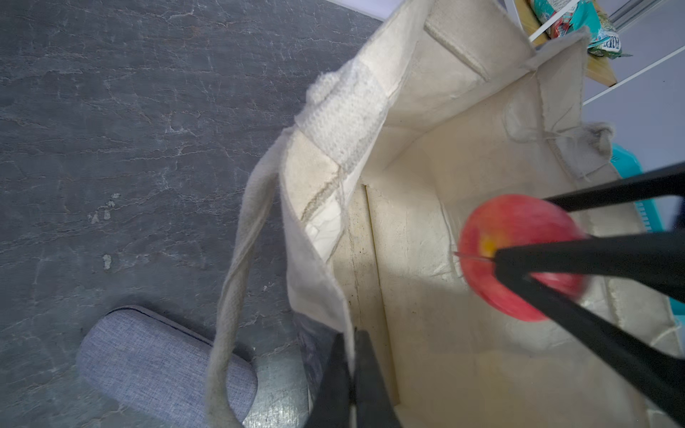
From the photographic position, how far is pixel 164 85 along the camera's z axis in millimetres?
321

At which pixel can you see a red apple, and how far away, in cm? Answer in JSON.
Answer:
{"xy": [514, 222], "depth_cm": 12.2}

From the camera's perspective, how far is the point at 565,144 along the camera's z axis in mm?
190

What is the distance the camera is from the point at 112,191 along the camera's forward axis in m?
0.268

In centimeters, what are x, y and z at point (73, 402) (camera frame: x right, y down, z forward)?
(-24.6, 16.1, 21.6)

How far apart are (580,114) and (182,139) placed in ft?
1.347

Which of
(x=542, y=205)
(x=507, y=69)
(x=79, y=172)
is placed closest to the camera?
(x=542, y=205)

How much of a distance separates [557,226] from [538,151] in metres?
0.120

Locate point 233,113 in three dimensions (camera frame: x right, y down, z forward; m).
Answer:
(-0.162, -0.130, 0.345)

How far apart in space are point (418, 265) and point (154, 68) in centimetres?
43.2

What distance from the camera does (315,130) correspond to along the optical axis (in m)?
0.093

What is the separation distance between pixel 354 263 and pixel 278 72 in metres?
0.311

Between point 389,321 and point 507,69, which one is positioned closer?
point 507,69

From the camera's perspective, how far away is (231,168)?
323 mm

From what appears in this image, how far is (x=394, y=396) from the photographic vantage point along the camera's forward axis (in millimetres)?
303

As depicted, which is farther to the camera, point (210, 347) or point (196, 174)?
point (196, 174)

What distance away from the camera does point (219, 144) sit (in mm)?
326

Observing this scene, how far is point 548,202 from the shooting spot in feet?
0.414
